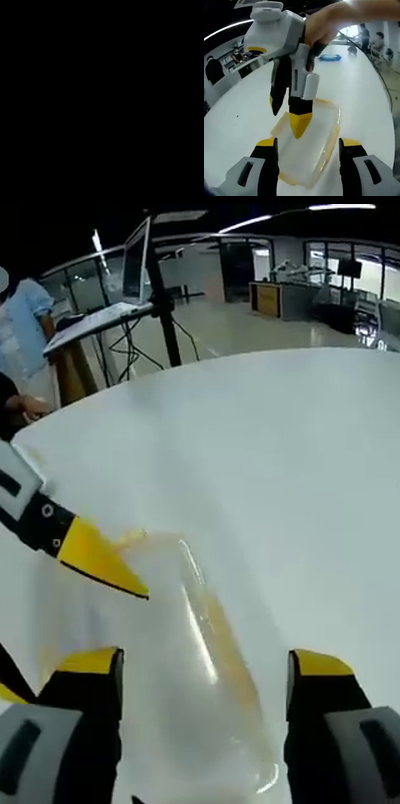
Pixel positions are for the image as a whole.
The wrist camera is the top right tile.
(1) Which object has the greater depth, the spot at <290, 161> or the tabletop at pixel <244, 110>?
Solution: The tabletop at pixel <244, 110>
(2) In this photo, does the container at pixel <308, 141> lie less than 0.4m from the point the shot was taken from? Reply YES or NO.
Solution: YES
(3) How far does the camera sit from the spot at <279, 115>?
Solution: Approximately 0.293m
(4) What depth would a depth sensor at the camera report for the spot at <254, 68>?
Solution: Approximately 2.787m
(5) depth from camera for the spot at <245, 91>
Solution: Approximately 0.519m
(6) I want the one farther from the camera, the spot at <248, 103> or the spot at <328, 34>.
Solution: The spot at <248, 103>
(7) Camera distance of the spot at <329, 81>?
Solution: Approximately 0.393m
